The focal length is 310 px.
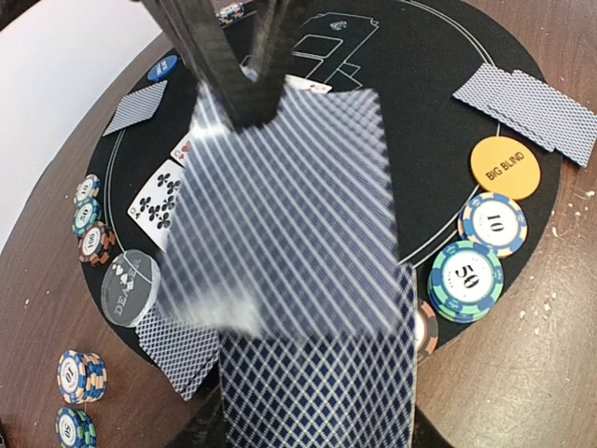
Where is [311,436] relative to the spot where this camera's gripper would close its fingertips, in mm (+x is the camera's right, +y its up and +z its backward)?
(0, 6, 31)

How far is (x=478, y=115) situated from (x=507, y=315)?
141 mm

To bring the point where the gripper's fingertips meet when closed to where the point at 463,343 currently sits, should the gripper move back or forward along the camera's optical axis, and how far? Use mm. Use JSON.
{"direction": "forward", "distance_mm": 53}

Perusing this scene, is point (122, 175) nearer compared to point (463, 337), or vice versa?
point (463, 337)

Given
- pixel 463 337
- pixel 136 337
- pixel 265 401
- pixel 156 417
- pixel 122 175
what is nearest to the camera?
pixel 265 401

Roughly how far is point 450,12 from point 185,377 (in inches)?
15.89

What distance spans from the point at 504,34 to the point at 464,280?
0.257m

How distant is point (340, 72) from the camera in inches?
9.77

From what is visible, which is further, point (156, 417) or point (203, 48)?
point (156, 417)

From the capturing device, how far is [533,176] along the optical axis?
0.531 feet

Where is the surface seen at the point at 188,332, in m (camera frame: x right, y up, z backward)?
(-0.076, -0.064, -0.187)

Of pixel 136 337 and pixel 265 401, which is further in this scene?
pixel 136 337

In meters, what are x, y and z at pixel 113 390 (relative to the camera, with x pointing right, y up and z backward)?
(-0.149, -0.121, -0.190)

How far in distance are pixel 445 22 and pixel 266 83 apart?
0.276 m

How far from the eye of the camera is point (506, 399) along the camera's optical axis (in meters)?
0.127

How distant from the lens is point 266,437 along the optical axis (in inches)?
2.59

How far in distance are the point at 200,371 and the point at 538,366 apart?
196mm

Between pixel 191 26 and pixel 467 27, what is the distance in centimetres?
29.5

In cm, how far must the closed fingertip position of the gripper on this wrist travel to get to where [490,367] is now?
10.7

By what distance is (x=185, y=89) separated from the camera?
0.308m

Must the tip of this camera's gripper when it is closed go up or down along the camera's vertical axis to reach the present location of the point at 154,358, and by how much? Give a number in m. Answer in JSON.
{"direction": "down", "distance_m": 0.033}

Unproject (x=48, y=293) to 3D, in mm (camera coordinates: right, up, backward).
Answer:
(-276, -64, -254)

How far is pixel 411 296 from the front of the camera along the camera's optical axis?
2.57 inches

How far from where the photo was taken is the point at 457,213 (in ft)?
0.563

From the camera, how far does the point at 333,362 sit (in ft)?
0.206

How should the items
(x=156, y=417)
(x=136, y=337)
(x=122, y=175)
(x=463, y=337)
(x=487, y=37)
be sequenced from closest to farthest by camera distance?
(x=463, y=337), (x=156, y=417), (x=136, y=337), (x=487, y=37), (x=122, y=175)

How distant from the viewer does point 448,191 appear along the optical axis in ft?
0.587
